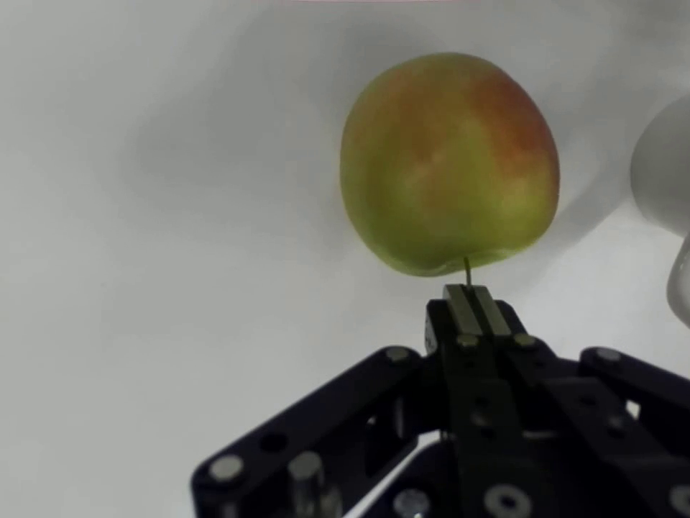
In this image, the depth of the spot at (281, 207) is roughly 7.6 in.
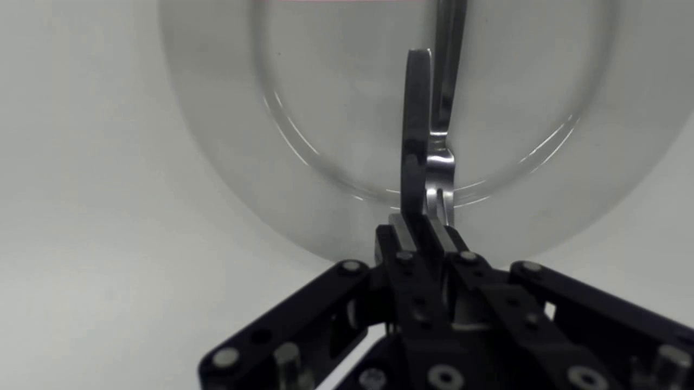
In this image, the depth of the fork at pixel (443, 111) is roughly 7.7 in.
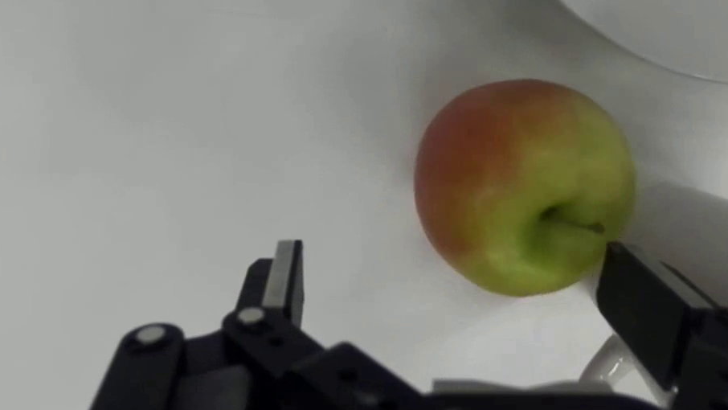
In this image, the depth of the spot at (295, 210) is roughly 8.5 in.
